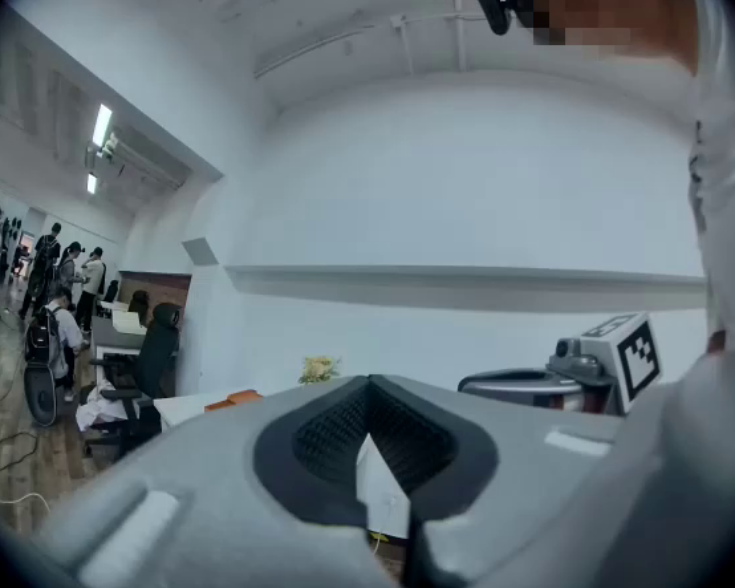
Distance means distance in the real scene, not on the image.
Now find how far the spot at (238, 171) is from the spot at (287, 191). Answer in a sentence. The estimated distance from the spot at (238, 171) to the spot at (287, 191) is 0.559m.
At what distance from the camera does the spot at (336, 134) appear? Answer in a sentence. The range from the camera to the spot at (336, 134) is 1.128m.
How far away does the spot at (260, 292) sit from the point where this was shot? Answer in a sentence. Seen from the camera, the spot at (260, 292) lies at a depth of 1.242m.
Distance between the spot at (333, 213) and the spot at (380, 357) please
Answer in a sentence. The actual distance between the spot at (333, 213) and the spot at (380, 357) is close to 0.760m.
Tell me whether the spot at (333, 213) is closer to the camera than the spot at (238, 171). Yes
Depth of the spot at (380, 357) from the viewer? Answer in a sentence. The spot at (380, 357) appears at a camera distance of 0.930m.
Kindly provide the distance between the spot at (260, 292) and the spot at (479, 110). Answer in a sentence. From the spot at (260, 292) to the spot at (479, 110) it is 1.820m.
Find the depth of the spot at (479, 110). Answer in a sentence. The distance from the camera to the spot at (479, 110) comes out to 0.838m.
